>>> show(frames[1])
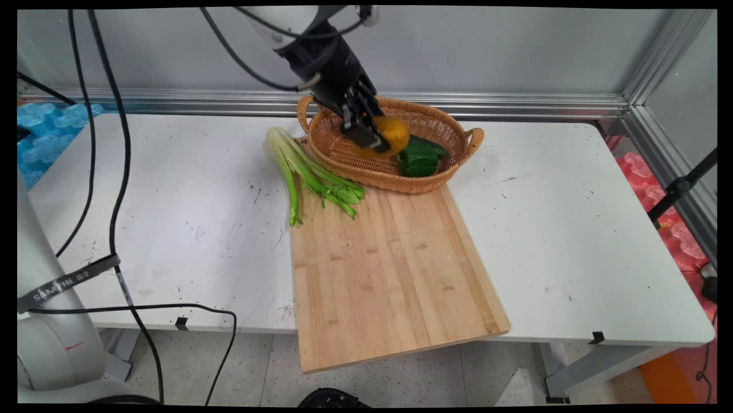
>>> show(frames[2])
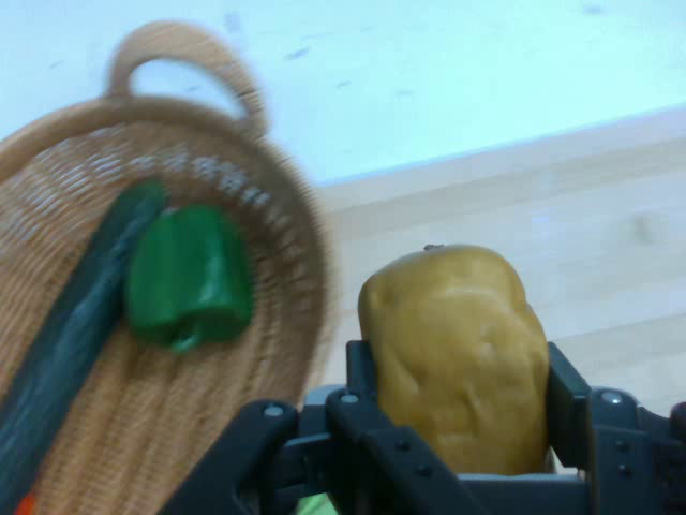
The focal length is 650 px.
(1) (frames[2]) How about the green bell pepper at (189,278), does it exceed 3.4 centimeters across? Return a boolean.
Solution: True
